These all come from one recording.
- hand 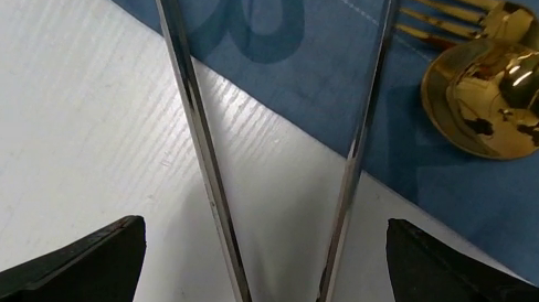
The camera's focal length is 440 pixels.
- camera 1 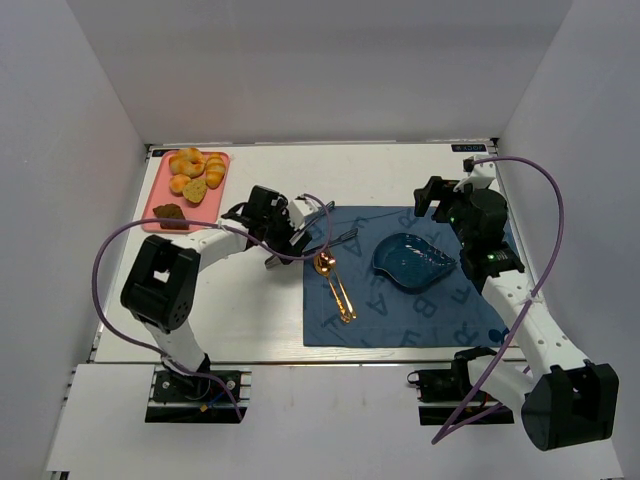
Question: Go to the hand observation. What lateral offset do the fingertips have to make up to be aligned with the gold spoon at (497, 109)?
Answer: Maybe 7.9 cm right.

